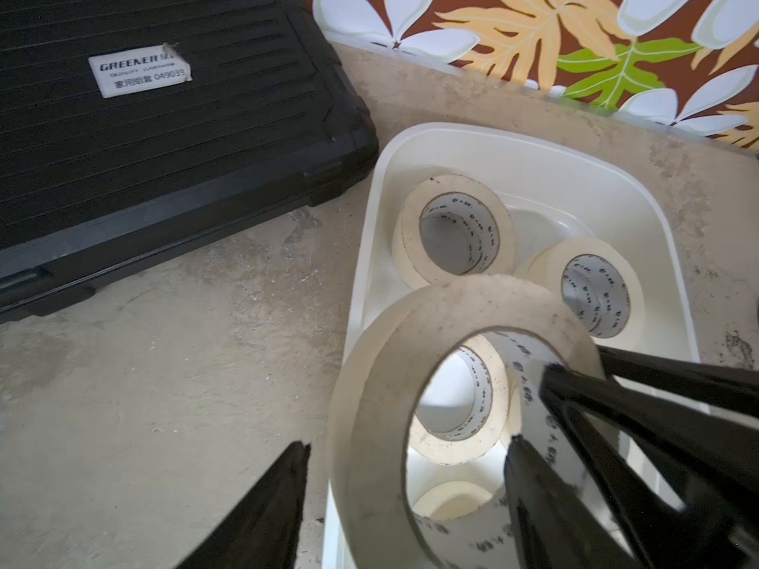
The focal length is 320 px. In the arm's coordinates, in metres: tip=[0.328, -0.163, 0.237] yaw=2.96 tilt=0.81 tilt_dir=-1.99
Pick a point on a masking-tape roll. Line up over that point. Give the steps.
Masking-tape roll: at (449, 198)
Where the gripper would land: (412, 458)
Gap right in the image: about 0.076 m
Gap up in the image: about 0.188 m
Image right, in the arm's axes = (cos(yaw), sin(yaw)) = (cos(2.96), sin(2.96)) = (-0.984, 0.181)
Image up, in the arm's axes = (-sin(yaw), cos(yaw)) = (-0.181, -0.984)
Move = gap right * image right + gap up * image up = 0.076 * (-0.984, 0.181) + 0.188 * (-0.181, -0.984) = (-0.109, -0.171) m
New position = tip + move = (0.328, -0.163) + (-0.109, -0.171) = (0.219, -0.334) m
Distance to move = sqrt((-0.109)^2 + (-0.171)^2) = 0.203 m
Lined up before the move (within 0.02 m)? 0.203 >= 0.02, so no
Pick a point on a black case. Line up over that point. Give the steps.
Black case: at (101, 184)
Where the gripper would land: (412, 458)
Gap right in the image: about -0.203 m
Gap up in the image: about 0.156 m
Image right, in the arm's axes = (cos(yaw), sin(yaw)) = (cos(2.96), sin(2.96)) = (-0.984, 0.181)
Image up, in the arm's axes = (-sin(yaw), cos(yaw)) = (-0.181, -0.984)
Move = gap right * image right + gap up * image up = -0.203 * (-0.984, 0.181) + 0.156 * (-0.181, -0.984) = (0.172, -0.190) m
New position = tip + move = (0.328, -0.163) + (0.172, -0.190) = (0.500, -0.353) m
Distance to move = sqrt(0.172^2 + (-0.190)^2) = 0.256 m
Lined up before the move (within 0.02 m)? 0.256 >= 0.02, so no
